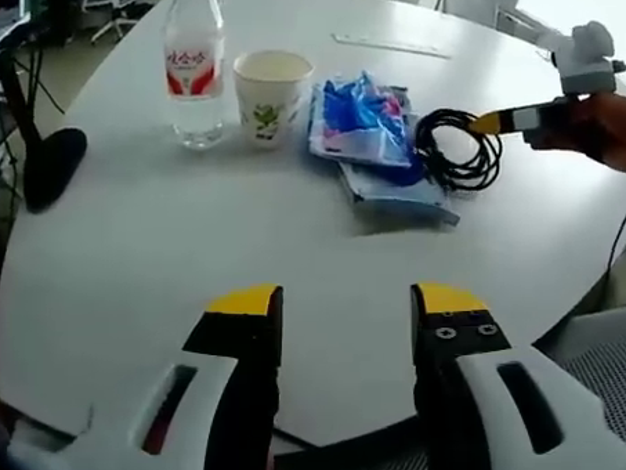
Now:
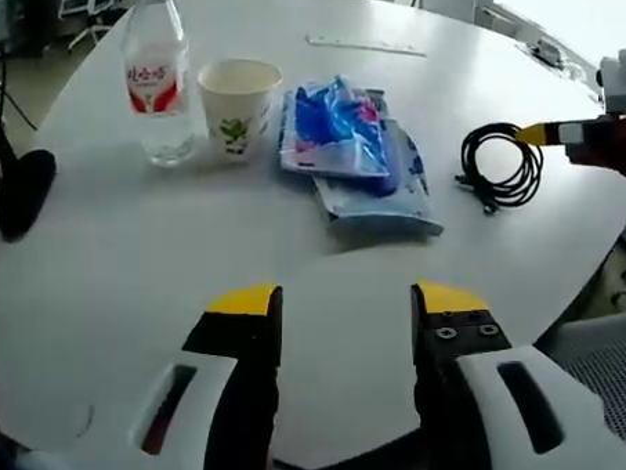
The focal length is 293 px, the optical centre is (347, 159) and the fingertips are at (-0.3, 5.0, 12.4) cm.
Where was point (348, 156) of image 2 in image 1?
[373, 144]
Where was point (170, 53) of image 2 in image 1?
[209, 40]
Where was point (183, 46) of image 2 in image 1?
[221, 34]
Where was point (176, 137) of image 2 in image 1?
[207, 121]
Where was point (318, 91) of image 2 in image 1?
[345, 85]
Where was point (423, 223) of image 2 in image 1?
[441, 211]
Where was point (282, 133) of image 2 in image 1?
[311, 122]
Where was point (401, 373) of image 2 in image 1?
[401, 364]
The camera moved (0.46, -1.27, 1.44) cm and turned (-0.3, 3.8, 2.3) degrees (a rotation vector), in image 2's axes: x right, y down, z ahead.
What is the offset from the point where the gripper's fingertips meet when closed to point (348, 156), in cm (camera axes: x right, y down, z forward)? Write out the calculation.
Match in image 1: (373, 144)
Lens distortion: small
Corrected for the turn = (373, 144) rotated by (0.3, -3.8, -2.3) degrees = (353, 142)
Shift in y = 142 − 156 = -14 px
Pixels from centre = 142 − 159 = -17 px
Depth = (focal length × move down − pixels from centre × move ahead) / shift = (293 × (-1.27) − (-17) × 1.44) / (-14) = (-372.11 − (-24.48)) / (-14) = -347.63 / (-14) = 24.8 cm
Right of the camera = (x − centre x) × depth / focal length = (348 − 347) × 24.8 / 293 = 0.1 cm
Down from the camera = (y − centre y) × depth / focal length = (156 − 159) × 24.8 / 293 = -0.3 cm
Offset = (right, down, depth) − fingertips = (0.1, -0.3, 24.8) − (-0.3, 5.0, 12.4) = (0.4, -5.3, 12.4) cm
Would the fingertips close on that exact spot? no
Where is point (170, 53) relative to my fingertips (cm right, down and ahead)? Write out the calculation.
Match in image 1: (209, 40)
Lens distortion: too large to triangulate
Depth by eye ≈ 17.5 cm
Right of the camera ≈ -12.9 cm
Down from the camera ≈ -7.8 cm
Offset = (right, down, depth) − fingertips = (-12.9, -7.8, 17.5) − (-0.3, 5.0, 12.4) = (-12.6, -12.8, 5.1) cm
Would the fingertips close on that exact spot? no
